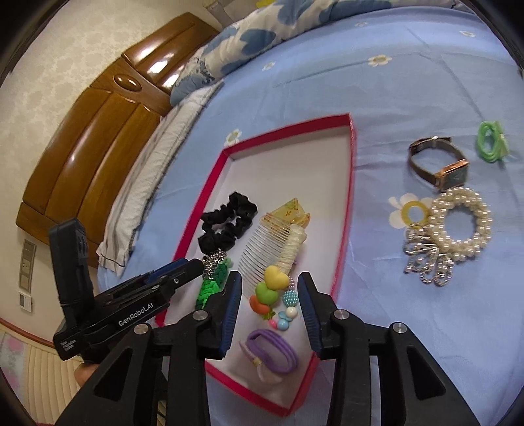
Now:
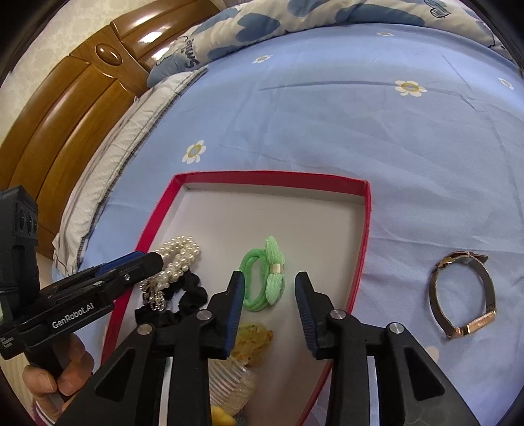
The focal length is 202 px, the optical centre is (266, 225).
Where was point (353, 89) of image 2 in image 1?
[339, 71]
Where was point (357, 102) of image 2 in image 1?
[342, 79]
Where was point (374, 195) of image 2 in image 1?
[359, 125]
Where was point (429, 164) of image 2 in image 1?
[394, 100]
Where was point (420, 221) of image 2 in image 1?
[393, 130]
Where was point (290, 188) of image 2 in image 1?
[305, 134]
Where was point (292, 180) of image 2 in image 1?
[305, 127]
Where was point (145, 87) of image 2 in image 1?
[169, 106]
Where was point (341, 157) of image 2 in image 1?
[335, 112]
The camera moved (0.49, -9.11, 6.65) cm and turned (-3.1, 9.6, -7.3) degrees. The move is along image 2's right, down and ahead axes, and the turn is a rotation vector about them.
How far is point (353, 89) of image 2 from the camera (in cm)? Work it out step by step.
Match in image 1: (339, 71)
Lens distortion: too large to triangulate
Depth by eye: about 19.9 cm
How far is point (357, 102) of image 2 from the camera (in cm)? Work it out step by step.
Match in image 1: (342, 79)
Lens distortion: too large to triangulate
Depth by eye: about 18.7 cm
